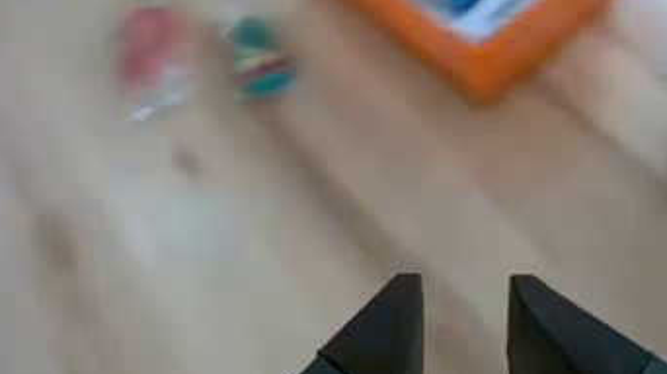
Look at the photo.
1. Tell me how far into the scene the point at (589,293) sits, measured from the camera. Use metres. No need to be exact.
0.22 m
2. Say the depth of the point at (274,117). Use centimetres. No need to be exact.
30 cm
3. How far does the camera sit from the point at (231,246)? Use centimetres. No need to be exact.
27 cm
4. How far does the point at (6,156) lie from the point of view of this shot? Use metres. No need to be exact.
0.33 m
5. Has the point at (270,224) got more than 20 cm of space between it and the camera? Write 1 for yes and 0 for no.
1
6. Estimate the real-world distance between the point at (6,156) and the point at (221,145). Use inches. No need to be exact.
4 in
